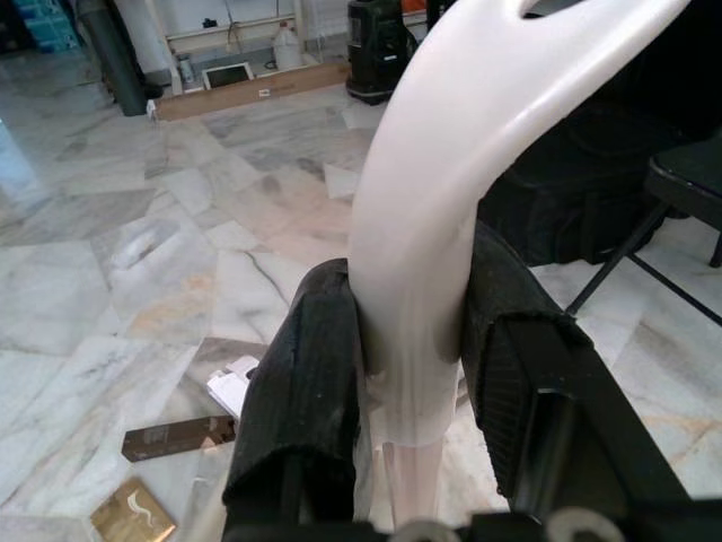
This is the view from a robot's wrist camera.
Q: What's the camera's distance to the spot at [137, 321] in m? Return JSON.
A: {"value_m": 1.123}
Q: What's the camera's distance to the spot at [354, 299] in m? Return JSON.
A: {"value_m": 0.073}
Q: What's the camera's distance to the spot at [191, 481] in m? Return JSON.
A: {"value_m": 0.812}
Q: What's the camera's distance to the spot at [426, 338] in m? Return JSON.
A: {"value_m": 0.076}
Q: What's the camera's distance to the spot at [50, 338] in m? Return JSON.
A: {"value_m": 1.109}
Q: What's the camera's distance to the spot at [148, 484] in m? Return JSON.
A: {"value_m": 0.814}
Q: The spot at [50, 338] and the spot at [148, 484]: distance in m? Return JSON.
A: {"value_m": 0.528}
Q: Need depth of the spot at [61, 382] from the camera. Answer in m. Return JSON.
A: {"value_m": 1.003}
